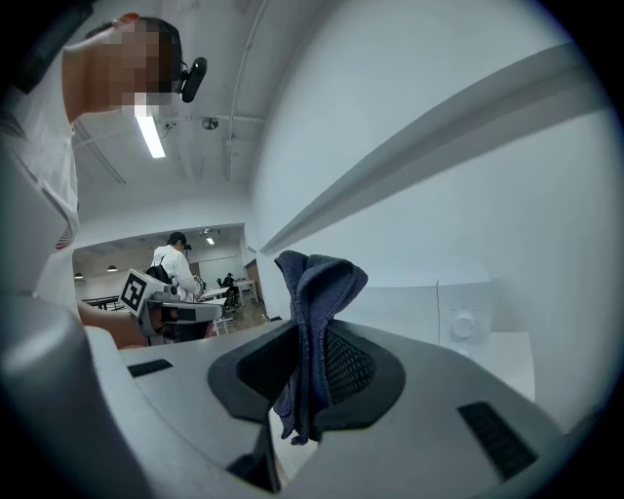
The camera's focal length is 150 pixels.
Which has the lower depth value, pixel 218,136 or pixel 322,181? pixel 322,181
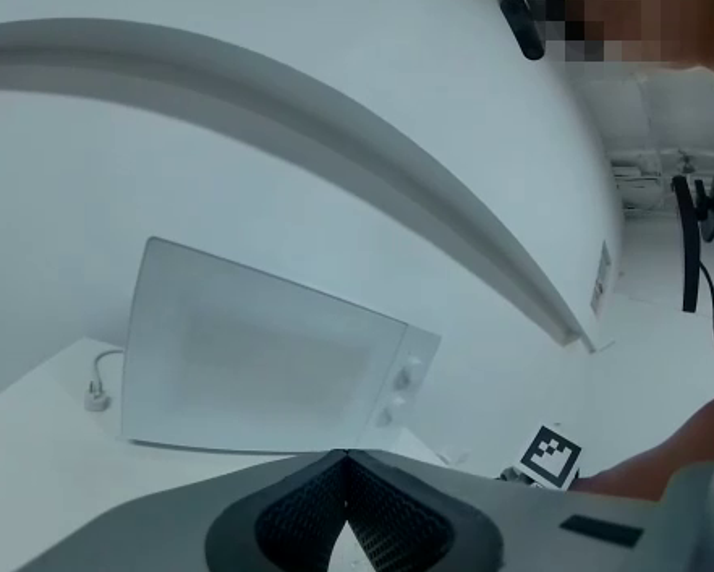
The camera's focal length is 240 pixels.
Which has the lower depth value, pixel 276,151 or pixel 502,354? pixel 276,151
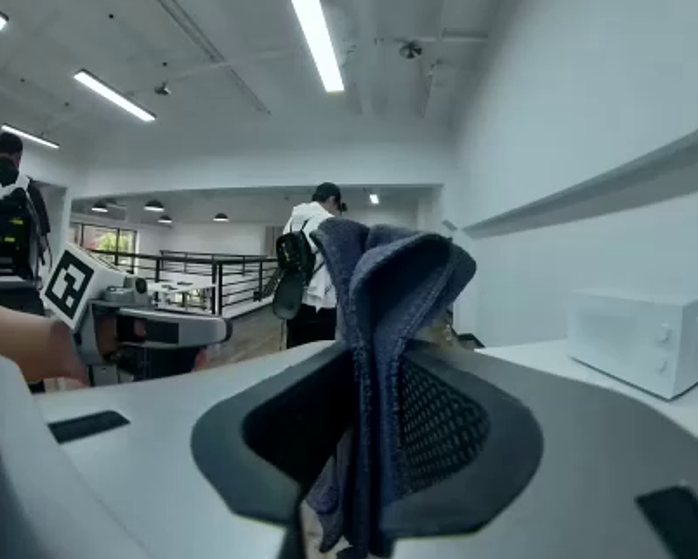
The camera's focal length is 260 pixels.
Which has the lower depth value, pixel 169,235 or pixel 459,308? pixel 459,308
